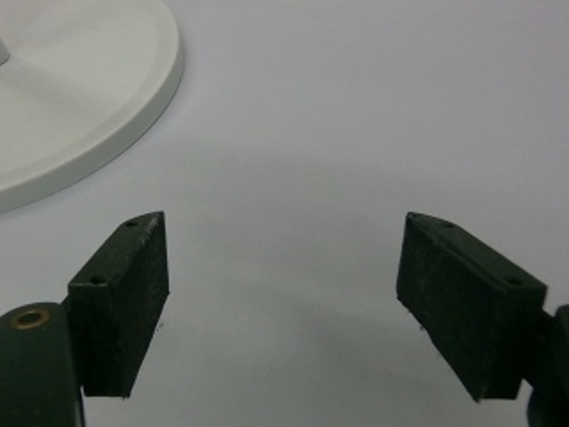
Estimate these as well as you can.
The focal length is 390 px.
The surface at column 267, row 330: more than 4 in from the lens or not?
yes
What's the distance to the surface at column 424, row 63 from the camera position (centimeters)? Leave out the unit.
22
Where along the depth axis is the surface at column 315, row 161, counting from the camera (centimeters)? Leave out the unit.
17
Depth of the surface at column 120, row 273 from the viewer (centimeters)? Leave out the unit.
7
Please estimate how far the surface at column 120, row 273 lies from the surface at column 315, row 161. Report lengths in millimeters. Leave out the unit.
118
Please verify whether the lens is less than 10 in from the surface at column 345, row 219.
yes
